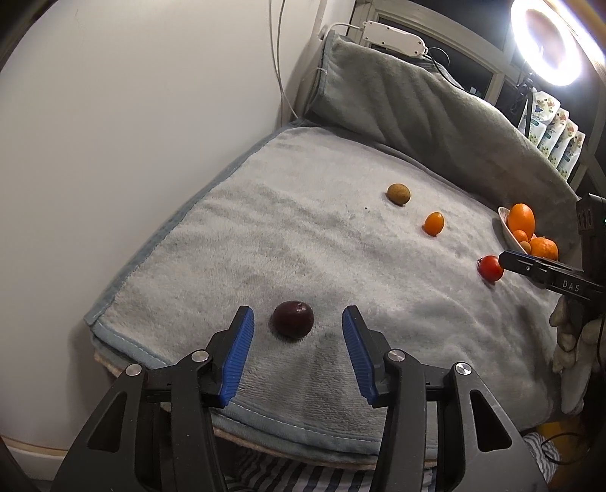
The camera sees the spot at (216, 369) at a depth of 67 mm.
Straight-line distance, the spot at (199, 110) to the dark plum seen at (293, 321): 188 mm.
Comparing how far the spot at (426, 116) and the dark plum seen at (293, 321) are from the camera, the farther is the spot at (426, 116).
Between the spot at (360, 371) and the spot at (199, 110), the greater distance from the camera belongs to the spot at (199, 110).
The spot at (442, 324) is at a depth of 153 mm.
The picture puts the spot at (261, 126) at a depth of 306 mm.
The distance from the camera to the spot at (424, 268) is 196 mm.
